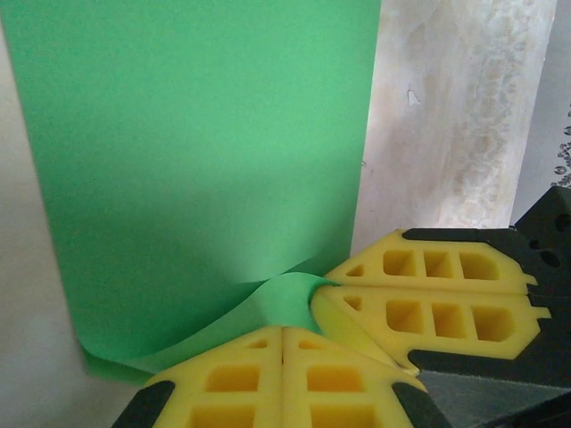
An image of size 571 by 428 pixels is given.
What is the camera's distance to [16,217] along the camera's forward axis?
0.054 metres

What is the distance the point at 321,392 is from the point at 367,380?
0.033 ft

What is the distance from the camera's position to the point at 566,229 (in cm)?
11.7

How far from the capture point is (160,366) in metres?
0.077

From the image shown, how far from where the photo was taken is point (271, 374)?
0.222 ft

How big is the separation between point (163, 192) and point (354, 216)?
0.085 meters

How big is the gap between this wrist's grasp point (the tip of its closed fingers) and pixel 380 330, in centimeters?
2.9

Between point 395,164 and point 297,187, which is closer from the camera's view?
point 297,187

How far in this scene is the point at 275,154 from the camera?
95mm

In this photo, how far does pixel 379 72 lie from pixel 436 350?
0.317 ft

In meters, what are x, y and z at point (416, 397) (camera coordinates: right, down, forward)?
(0.024, 0.031, 0.060)

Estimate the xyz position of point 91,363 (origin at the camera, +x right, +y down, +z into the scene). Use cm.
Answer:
(-3.7, 2.9, 6.8)

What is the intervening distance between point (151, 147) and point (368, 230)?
106 mm

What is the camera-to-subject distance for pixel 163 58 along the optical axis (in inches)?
2.60

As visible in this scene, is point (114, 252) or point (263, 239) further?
point (263, 239)

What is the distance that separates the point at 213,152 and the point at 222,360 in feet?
0.148

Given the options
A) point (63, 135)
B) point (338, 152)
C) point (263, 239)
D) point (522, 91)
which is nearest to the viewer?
point (63, 135)

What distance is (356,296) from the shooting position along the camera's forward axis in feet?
0.363

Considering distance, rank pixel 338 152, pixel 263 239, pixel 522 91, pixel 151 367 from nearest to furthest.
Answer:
pixel 151 367, pixel 263 239, pixel 338 152, pixel 522 91

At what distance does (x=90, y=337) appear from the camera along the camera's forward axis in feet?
0.218

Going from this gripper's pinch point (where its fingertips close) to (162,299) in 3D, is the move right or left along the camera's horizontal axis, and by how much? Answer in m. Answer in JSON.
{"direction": "left", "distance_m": 0.027}

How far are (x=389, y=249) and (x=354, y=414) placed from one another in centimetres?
7.2

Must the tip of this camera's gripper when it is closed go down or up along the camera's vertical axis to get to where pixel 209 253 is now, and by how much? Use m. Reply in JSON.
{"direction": "up", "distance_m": 0.025}

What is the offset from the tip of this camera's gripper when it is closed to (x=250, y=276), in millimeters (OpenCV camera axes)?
(-9, -18, 4)

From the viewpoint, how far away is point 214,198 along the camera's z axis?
3.25 inches

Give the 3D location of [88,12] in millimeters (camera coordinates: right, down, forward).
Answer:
(-30, -32, 55)

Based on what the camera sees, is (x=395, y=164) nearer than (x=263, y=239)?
No
